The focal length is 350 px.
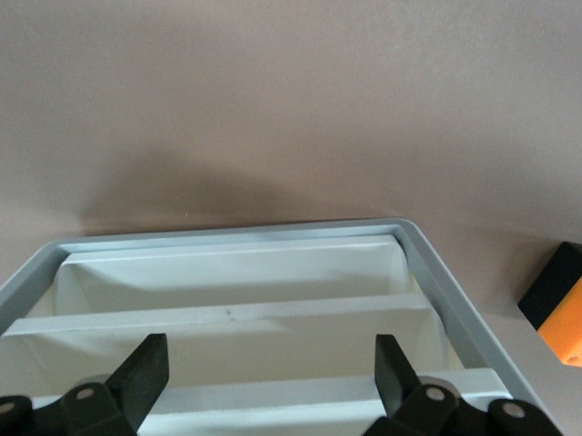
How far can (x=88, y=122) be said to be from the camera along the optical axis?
0.24 m

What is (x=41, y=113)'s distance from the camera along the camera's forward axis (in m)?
0.23

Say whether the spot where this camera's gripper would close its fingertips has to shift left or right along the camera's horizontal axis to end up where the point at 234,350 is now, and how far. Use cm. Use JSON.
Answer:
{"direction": "left", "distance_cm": 2.6}

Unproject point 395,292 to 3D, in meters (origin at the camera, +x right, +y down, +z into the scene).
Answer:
(0.080, 0.056, 0.277)

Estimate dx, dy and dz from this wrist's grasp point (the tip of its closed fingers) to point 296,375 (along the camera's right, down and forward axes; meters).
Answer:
(0.012, 0.037, 0.062)

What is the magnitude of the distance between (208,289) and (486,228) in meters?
0.23

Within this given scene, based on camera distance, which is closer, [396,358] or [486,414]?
[486,414]

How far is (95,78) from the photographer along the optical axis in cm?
22.4

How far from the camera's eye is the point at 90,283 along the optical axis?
10.58 inches

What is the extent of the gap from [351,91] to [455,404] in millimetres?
191

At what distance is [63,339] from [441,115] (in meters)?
0.28

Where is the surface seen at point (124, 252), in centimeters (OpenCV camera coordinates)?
(-12.8, 2.4, 26.5)

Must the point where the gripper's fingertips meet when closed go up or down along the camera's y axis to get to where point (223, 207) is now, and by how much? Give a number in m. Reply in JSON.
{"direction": "up", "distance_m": 0.073}

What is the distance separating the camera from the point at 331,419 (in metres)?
0.15

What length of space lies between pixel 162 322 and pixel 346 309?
0.11 metres

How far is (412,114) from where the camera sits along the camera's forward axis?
24.0cm

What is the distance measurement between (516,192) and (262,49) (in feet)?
0.71

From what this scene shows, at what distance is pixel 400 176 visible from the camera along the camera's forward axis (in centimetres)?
26.3

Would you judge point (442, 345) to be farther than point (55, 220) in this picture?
No

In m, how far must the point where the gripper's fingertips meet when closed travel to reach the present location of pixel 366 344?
0.08

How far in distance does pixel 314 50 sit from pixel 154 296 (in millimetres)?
217

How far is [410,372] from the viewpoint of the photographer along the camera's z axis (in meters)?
0.12

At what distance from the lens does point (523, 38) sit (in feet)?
0.71

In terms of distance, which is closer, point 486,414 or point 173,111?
point 486,414

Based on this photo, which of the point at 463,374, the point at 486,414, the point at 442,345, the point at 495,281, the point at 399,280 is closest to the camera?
the point at 486,414

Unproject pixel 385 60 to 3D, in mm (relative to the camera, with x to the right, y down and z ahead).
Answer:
(58, -103, 222)

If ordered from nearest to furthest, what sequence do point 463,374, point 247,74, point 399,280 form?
point 463,374 → point 247,74 → point 399,280
